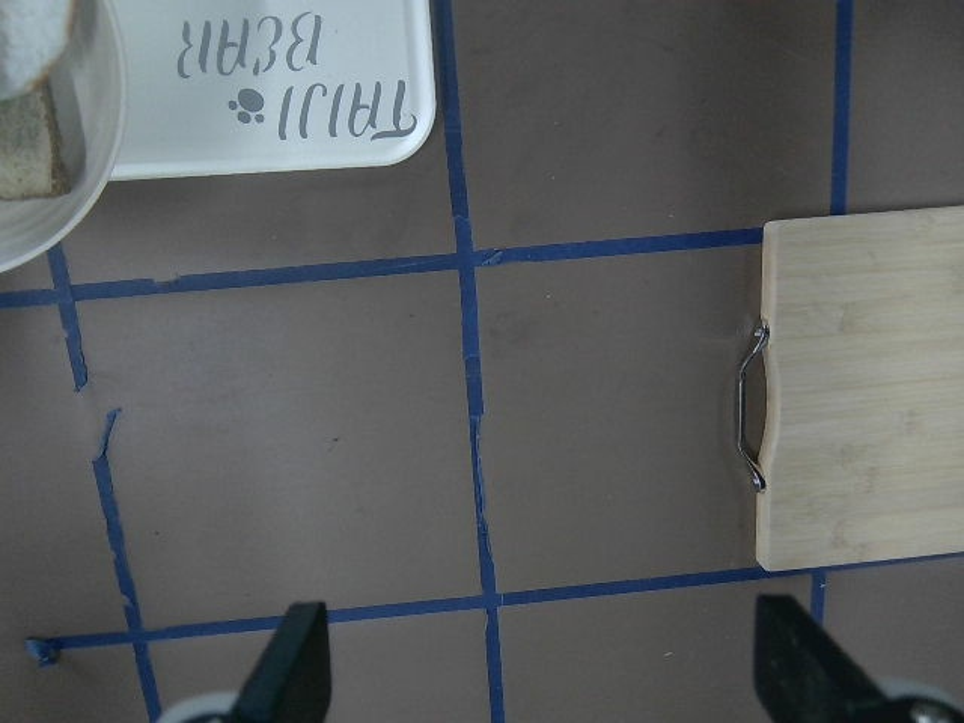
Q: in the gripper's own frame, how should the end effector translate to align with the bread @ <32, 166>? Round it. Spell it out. twenty-four centimetres to the left / thirteen centimetres up
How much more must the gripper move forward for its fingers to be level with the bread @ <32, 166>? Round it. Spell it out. twenty centimetres
